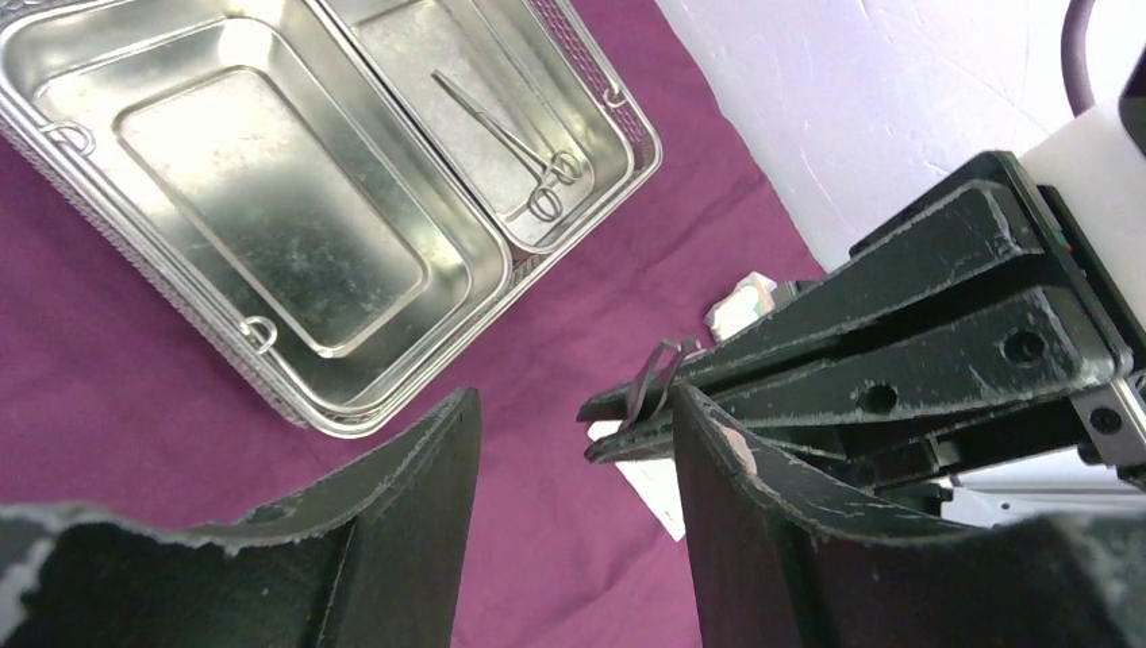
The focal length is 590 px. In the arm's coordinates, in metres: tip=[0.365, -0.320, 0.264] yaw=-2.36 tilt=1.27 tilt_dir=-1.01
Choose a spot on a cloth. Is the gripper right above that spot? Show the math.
Cloth: at (141, 432)
Where the gripper would land: (337, 467)
Error right in the picture ~ -0.097 m
Error up in the picture ~ 0.013 m
Picture right, in the arm's axes = (cos(yaw), sin(yaw)) = (cos(-2.36), sin(-2.36)) = (-0.710, -0.704)
Picture up, in the arm's axes = (-sin(yaw), cos(yaw)) = (0.704, -0.710)
Move = error right * picture right + error up * picture up = -0.097 * (-0.710, -0.704) + 0.013 * (0.704, -0.710) = (0.078, 0.059) m
Goal = tip + move = (0.365, -0.320) + (0.078, 0.059) = (0.443, -0.261) m
Length of the move = sqrt(0.078**2 + 0.059**2) = 0.098 m
Lined up (within 0.02 m)? 0.098 >= 0.02, so no
